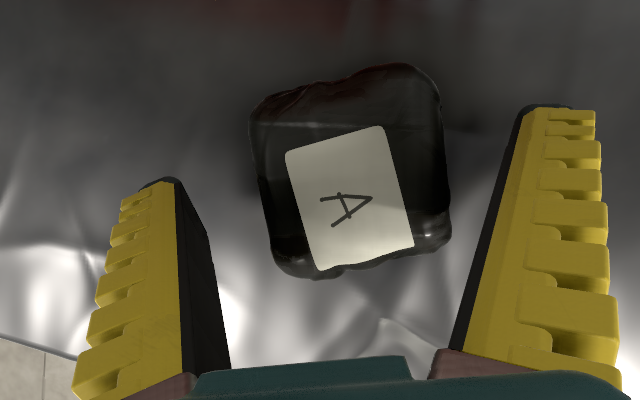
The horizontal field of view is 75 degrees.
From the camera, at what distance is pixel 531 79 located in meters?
0.15

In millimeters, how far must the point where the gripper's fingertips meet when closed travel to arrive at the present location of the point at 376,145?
23

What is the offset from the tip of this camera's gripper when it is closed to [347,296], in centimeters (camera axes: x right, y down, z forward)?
(0.4, 4.8, 3.8)

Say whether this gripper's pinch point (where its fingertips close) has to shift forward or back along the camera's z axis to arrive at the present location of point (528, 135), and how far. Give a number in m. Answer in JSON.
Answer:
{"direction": "back", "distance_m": 0.034}

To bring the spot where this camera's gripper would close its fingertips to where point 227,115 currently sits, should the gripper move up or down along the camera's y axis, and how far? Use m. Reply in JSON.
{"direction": "up", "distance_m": 0.029}

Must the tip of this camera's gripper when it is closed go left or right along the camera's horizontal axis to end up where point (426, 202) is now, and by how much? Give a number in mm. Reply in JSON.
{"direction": "right", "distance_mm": 23}

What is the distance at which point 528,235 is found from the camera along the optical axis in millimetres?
77

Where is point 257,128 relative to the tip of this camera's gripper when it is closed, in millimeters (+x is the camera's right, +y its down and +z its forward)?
(-27, -16, -12)

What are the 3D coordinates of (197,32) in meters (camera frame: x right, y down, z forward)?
(-0.050, -0.069, 0.171)

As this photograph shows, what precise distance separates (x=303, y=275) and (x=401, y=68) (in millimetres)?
70

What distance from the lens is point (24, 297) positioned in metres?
0.21

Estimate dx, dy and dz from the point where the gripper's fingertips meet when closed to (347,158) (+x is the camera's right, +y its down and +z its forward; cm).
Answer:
(0.0, -0.6, -1.7)

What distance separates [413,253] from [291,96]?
6.2 cm

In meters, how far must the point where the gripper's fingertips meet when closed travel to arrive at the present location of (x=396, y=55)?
0.06

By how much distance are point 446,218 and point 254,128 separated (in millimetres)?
65

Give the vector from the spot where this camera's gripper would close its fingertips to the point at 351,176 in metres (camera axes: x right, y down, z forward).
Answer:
(0.002, 0.000, -0.016)

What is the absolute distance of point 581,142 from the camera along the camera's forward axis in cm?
9.6

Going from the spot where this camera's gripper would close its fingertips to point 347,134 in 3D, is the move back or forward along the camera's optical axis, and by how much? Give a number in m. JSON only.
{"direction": "back", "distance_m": 0.018}

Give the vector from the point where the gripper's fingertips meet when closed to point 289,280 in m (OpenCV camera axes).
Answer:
(-0.021, 0.042, 0.042)

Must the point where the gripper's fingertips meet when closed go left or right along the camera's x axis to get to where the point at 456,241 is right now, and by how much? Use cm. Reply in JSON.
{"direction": "right", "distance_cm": 4.6}
